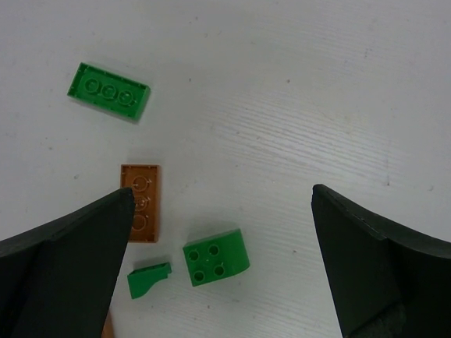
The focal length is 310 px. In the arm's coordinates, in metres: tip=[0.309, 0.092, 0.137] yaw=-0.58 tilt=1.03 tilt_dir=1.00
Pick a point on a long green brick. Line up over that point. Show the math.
Long green brick: at (108, 90)
Where the gripper would land: (229, 197)
Error right in the picture ≈ -0.104 m
Error up in the picture ≈ 0.092 m
Picture right, in the arm's axes = (cos(yaw), sin(yaw)) = (cos(-0.58), sin(-0.58)) = (0.836, -0.548)
Picture up, in the arm's axes = (-sin(yaw), cos(yaw)) = (0.548, 0.836)
Move = error right × picture right + error up × picture up = -0.104 × (0.836, -0.548) + 0.092 × (0.548, 0.836) = (-0.037, 0.134) m
Goal = tip + move = (0.309, 0.092) + (-0.037, 0.134) = (0.272, 0.226) m
Distance to move = √((-0.037)² + 0.134²) = 0.139 m
Lined up before moving (within 0.02 m)? 0.139 ≥ 0.02, so no
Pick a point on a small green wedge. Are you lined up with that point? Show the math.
Small green wedge: at (149, 277)
Where the gripper would land: (229, 197)
Error right in the picture ≈ -0.064 m
Error up in the picture ≈ -0.063 m
Picture right, in the arm's axes = (cos(yaw), sin(yaw)) = (cos(-0.58), sin(-0.58)) = (0.836, -0.548)
Picture up, in the arm's axes = (-sin(yaw), cos(yaw)) = (0.548, 0.836)
Move = error right × picture right + error up × picture up = -0.064 × (0.836, -0.548) + (-0.063) × (0.548, 0.836) = (-0.088, -0.018) m
Goal = tip + move = (0.309, 0.092) + (-0.088, -0.018) = (0.221, 0.074) m
Distance to move = √((-0.088)² + (-0.018)²) = 0.090 m
Lined up (within 0.02 m)? 0.090 ≥ 0.02, so no
